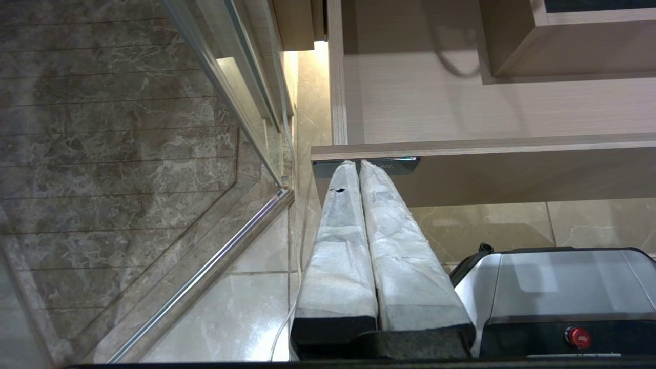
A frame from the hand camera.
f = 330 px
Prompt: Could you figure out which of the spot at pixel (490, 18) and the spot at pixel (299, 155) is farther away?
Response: The spot at pixel (299, 155).

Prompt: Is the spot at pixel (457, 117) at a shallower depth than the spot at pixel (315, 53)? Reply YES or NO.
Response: YES.

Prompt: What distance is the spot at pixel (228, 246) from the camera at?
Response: About 27.0 inches.

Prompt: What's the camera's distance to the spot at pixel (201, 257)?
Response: About 27.1 inches.

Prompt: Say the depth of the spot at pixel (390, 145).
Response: About 12.8 inches.

